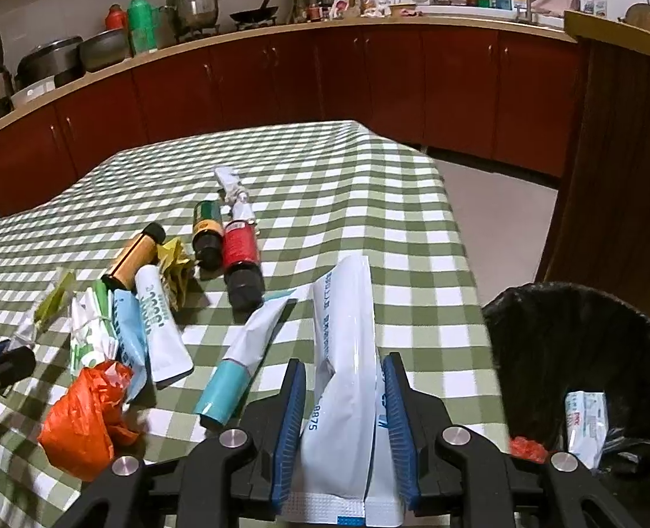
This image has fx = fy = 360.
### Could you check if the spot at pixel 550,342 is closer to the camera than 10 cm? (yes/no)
no

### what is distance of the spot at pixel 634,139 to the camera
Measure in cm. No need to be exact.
38 cm

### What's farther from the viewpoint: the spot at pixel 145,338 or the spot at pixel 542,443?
the spot at pixel 542,443

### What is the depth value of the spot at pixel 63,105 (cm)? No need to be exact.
96 cm

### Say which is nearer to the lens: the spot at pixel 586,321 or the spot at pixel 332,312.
the spot at pixel 332,312

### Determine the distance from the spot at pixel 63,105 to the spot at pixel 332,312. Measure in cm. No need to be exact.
140 cm

